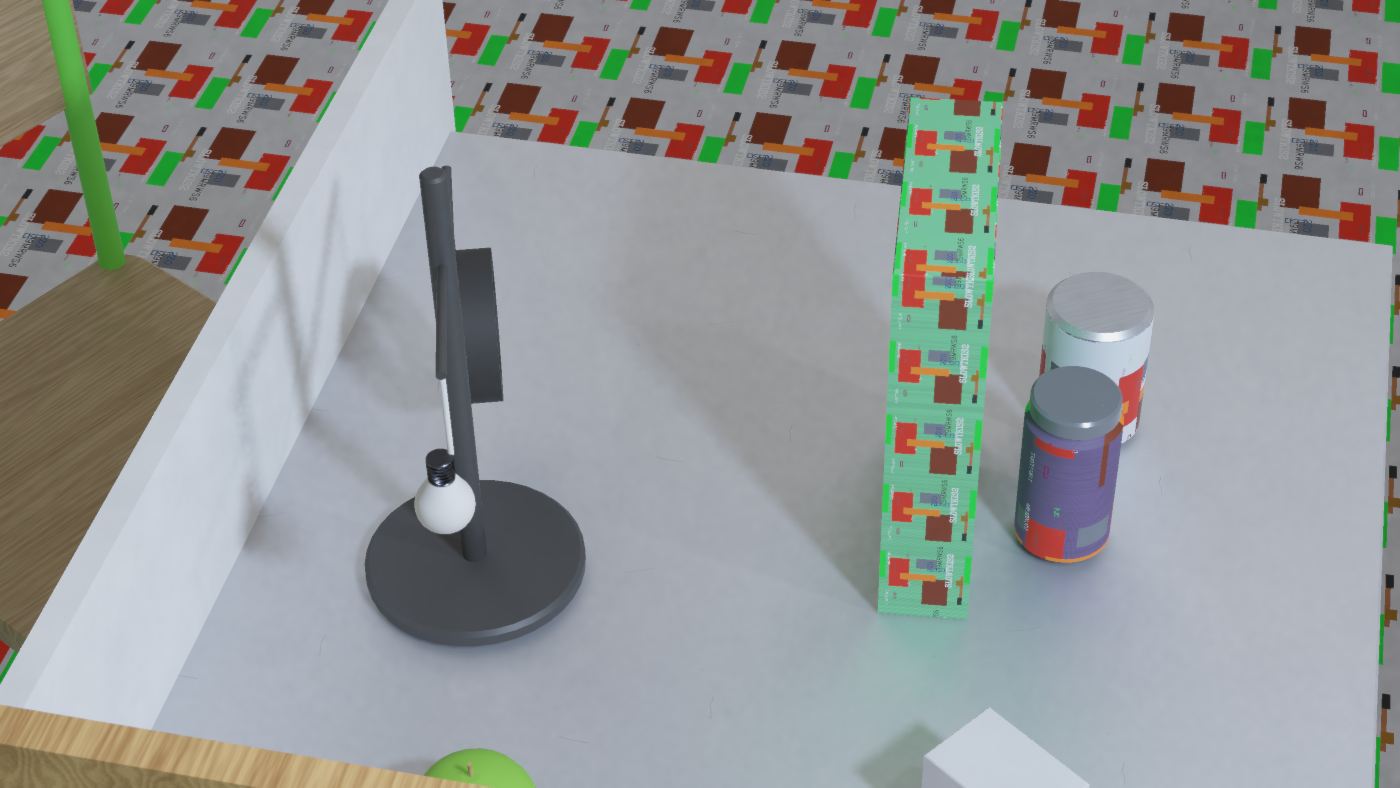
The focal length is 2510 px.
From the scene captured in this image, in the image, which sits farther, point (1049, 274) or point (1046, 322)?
point (1049, 274)

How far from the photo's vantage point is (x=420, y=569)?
1.687m

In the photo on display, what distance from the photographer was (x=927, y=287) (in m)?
1.477

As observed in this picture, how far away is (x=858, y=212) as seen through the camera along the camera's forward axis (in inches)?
78.34

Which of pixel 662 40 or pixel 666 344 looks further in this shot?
pixel 662 40

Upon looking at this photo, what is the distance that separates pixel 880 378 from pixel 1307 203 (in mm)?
1801

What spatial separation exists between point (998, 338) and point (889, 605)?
0.968 ft

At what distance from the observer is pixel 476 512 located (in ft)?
5.454

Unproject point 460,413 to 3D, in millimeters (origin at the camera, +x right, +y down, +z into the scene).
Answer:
(-153, 12, 1601)

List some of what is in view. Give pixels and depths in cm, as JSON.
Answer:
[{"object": "box", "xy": [938, 355], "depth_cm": 151.2}]

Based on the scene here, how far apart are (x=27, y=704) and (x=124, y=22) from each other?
102.72 inches

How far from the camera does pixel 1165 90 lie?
12.088 feet

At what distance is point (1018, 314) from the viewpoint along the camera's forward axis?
6.214ft

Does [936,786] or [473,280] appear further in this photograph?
[473,280]

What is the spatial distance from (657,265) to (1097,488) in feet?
1.463

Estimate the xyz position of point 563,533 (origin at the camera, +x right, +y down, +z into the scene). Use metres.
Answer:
(-0.093, 0.095, 1.710)

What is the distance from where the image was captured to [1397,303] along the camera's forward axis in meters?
3.318

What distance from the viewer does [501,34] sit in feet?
12.541
